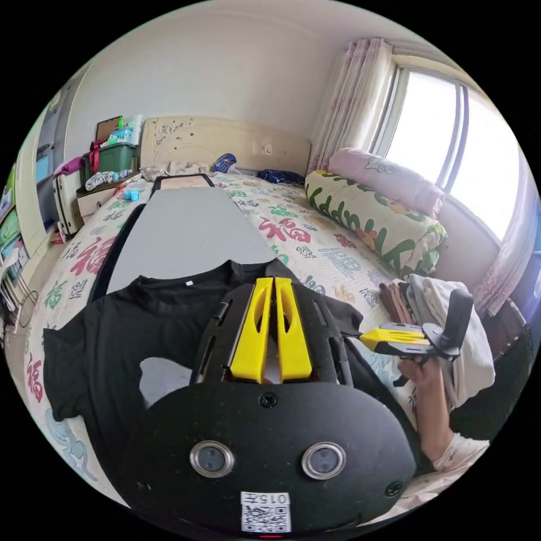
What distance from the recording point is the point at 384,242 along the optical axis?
0.806 m

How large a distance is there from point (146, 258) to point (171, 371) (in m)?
0.399

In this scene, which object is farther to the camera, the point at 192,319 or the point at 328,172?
the point at 328,172

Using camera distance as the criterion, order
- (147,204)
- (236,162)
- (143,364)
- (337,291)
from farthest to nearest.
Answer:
(236,162) > (147,204) > (337,291) > (143,364)

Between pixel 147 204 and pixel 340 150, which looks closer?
pixel 147 204

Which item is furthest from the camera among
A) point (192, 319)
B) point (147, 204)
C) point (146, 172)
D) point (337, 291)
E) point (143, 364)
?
point (146, 172)

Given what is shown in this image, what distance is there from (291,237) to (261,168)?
6.416 ft

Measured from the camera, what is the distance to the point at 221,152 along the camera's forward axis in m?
1.707

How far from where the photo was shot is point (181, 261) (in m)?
0.467

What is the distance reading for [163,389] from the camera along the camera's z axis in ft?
0.677

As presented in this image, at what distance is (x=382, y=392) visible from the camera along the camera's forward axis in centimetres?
27.6

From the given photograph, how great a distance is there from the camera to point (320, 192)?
1.219m

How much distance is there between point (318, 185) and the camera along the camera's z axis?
1.238 metres

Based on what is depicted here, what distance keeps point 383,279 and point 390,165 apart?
0.882 metres

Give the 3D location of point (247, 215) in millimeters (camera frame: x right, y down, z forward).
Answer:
(-144, -341, 851)

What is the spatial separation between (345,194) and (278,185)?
3.134 ft

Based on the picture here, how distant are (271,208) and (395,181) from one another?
0.911 meters

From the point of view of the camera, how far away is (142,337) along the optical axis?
0.857 ft

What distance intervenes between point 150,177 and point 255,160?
146.4 centimetres

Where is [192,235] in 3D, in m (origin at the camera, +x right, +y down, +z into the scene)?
(-0.328, -0.164, 0.587)

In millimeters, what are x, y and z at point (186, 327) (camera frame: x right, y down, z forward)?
(-192, 114, 313)

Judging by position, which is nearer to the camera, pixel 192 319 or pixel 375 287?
pixel 192 319

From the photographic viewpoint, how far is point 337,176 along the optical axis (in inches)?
46.17
